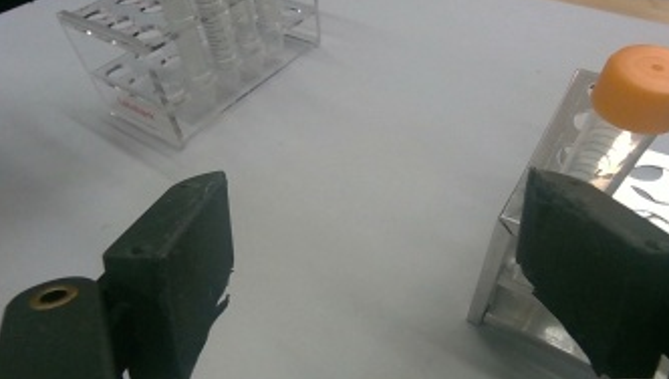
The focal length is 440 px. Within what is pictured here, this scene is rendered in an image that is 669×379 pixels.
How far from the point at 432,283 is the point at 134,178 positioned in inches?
7.48

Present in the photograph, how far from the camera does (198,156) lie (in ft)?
0.928

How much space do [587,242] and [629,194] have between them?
83 millimetres

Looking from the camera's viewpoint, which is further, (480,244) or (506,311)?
(480,244)

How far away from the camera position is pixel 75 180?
10.87 inches

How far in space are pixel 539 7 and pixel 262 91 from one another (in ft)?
0.854

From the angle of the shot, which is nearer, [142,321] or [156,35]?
[142,321]

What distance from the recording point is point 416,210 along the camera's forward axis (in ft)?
0.789

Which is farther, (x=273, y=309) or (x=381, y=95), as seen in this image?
(x=381, y=95)

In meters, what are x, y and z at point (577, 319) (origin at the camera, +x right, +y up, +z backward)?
(0.046, -0.025, -0.080)

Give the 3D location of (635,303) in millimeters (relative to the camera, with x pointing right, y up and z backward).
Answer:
(49, -18, -69)

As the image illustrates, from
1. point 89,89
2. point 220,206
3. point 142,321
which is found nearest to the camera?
point 142,321

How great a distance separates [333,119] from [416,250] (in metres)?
0.118

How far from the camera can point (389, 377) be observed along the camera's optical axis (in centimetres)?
18.0

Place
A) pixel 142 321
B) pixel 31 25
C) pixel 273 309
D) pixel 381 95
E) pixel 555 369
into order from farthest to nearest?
pixel 31 25 → pixel 381 95 → pixel 273 309 → pixel 555 369 → pixel 142 321

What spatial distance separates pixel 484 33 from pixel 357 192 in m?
0.207

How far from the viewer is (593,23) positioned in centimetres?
36.6

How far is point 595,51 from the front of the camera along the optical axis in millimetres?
336

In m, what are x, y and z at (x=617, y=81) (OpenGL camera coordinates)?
(0.066, 0.025, -0.100)

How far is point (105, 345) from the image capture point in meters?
0.058

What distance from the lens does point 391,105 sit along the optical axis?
30.6 centimetres

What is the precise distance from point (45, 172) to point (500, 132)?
11.52 inches

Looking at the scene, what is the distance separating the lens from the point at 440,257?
219 millimetres
